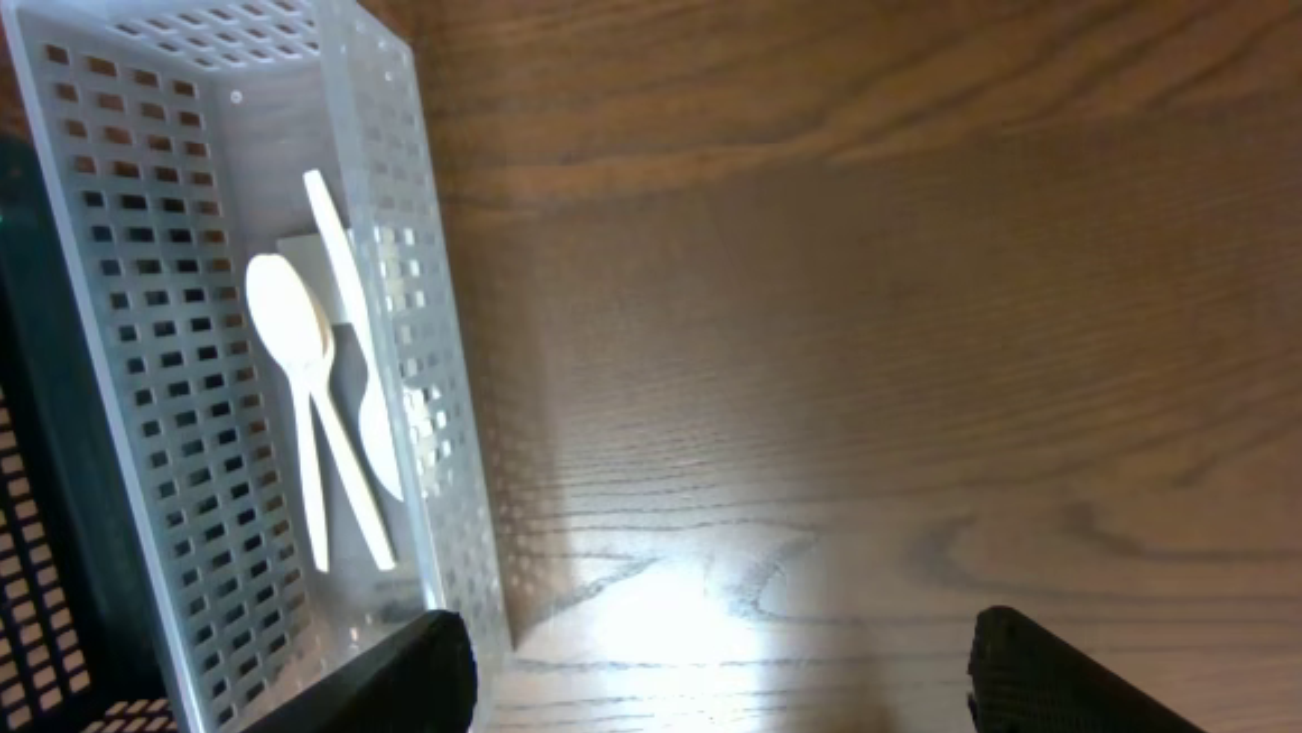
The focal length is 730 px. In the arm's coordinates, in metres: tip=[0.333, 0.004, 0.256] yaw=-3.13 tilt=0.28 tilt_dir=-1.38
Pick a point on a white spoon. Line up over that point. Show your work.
White spoon: at (294, 326)
Going straight down, the gripper lands at: (739, 386)
Gap right in the image ≈ -0.213 m
Gap up in the image ≈ 0.028 m
Image right, in the arm's axes = (cos(yaw), sin(yaw)) = (cos(-3.13), sin(-3.13)) = (-1.000, -0.012)
Image up, in the arm's axes = (-sin(yaw), cos(yaw)) = (0.012, -1.000)
Move = gap right × image right + gap up × image up = -0.213 × (-1.000, -0.012) + 0.028 × (0.012, -1.000) = (0.213, -0.025) m
New position = tip + move = (0.333, 0.004) + (0.213, -0.025) = (0.546, -0.021) m
Length of the move = √(0.213² + (-0.025)²) = 0.214 m
Lined up before moving (within 0.02 m)? 0.214 ≥ 0.02, so no
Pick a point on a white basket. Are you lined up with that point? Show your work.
White basket: at (193, 99)
Going straight down, the gripper lands at: (739, 386)
Gap right in the image ≈ -0.257 m
Gap up in the image ≈ 0.134 m
Image right, in the arm's axes = (cos(yaw), sin(yaw)) = (cos(-3.13), sin(-3.13)) = (-1.000, -0.012)
Image up, in the arm's axes = (-sin(yaw), cos(yaw)) = (0.012, -1.000)
Move = gap right × image right + gap up × image up = -0.257 × (-1.000, -0.012) + 0.134 × (0.012, -1.000) = (0.259, -0.131) m
New position = tip + move = (0.333, 0.004) + (0.259, -0.131) = (0.592, -0.127) m
Length of the move = √(0.259² + (-0.131)²) = 0.290 m
Lined up (within 0.02 m)? 0.290 ≥ 0.02, so no
